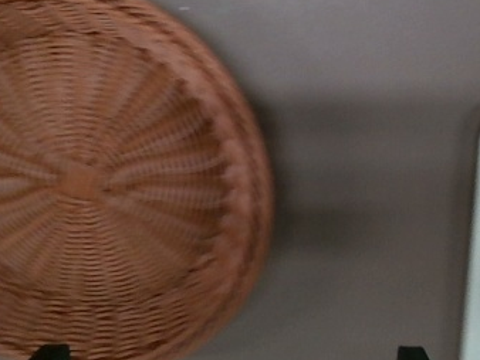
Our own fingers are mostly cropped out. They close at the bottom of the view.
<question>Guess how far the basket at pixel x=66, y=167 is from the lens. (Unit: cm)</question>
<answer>42.3 centimetres</answer>
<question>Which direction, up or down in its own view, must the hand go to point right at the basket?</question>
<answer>Up</answer>
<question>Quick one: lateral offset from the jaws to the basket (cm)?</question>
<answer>15.0 centimetres left</answer>
